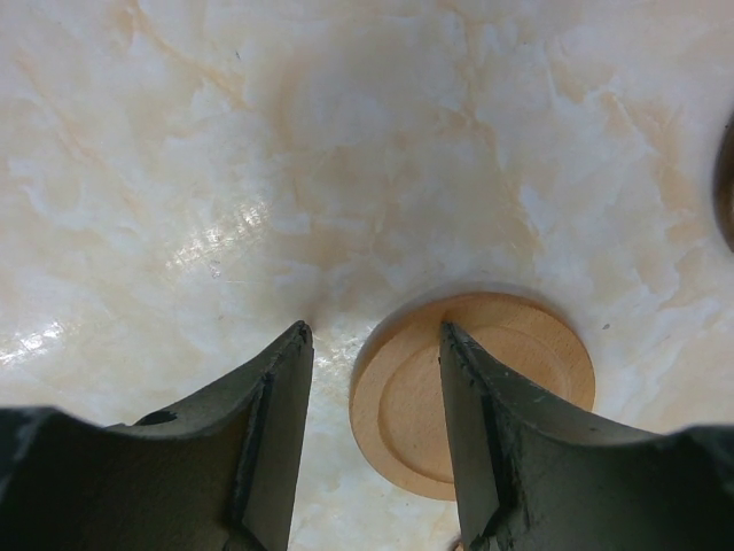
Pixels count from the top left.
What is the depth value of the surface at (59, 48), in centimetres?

roughly 11.9 centimetres

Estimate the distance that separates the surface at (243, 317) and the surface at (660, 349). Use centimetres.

roughly 15.2 centimetres

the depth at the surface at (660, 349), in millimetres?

roughly 165 millimetres

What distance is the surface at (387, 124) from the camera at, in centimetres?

roughly 13.1 centimetres

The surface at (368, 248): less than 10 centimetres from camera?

no

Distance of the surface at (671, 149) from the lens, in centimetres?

roughly 13.8 centimetres

